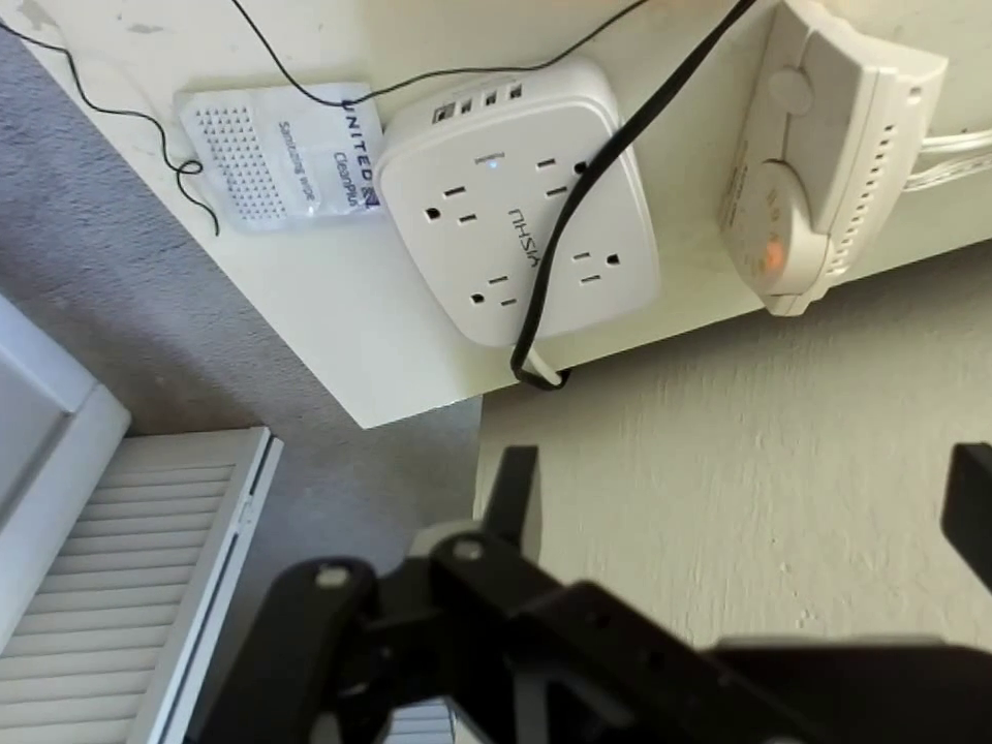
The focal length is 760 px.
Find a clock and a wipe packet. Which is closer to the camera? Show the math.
Clock: pixel (817, 155), depth ≈ 27.6 cm
Wipe packet: pixel (280, 155), depth ≈ 32.0 cm
Compare the depths: 27.6 < 32.0
Closer to the camera: clock
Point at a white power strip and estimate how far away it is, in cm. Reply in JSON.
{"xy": [522, 205], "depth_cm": 30.3}
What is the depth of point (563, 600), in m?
0.095
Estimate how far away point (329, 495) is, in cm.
152.5
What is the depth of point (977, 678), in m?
0.089
